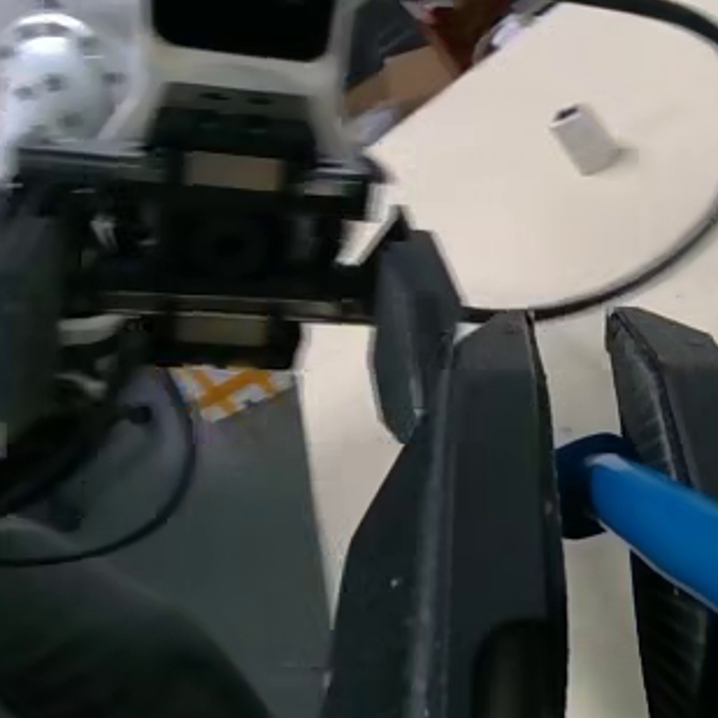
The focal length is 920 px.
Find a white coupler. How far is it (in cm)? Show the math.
Location: (582, 138)
Endpoints: (564, 109), (608, 169)
Apparent size = √((608 − 564)² + (169 − 109)²) = 74 px
True size ≈ 4.0 cm
Distance = focal length × true size ÷ apparent size = 920 × 4.0 ÷ 74 = 49.7 cm
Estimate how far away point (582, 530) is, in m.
0.085
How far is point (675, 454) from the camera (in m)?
0.071
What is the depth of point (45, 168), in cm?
18.0
